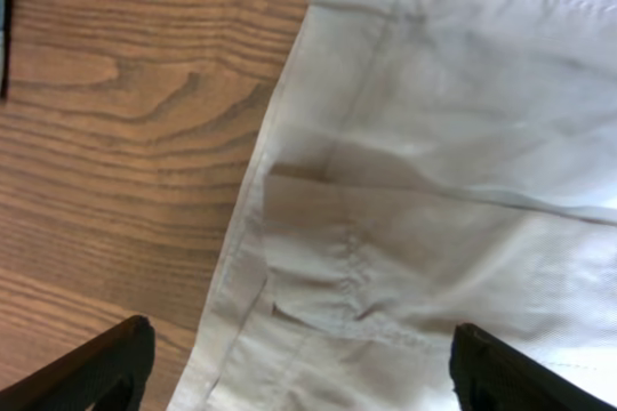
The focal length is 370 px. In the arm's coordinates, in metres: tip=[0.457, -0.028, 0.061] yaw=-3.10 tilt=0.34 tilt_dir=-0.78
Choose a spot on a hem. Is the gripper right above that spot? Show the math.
Hem: at (311, 240)
Spot straight below the gripper: (340, 255)
Error right in the picture ≈ -0.012 m
Error up in the picture ≈ 0.005 m
Picture right, in the arm's axes = (cos(yaw), sin(yaw)) = (cos(-3.10), sin(-3.10)) = (-0.999, -0.042)
Picture up, in the arm's axes = (-sin(yaw), cos(yaw)) = (0.042, -0.999)
Move = error right · picture right + error up · picture up = -0.012 · (-0.999, -0.042) + 0.005 · (0.042, -0.999) = (0.012, -0.004) m
New position = tip + move = (0.457, -0.028) + (0.012, -0.004) = (0.469, -0.032) m
Length of the move = √(0.012² + (-0.004)²) = 0.013 m
Lined up (within 0.02 m)? 0.013 < 0.02, so yes
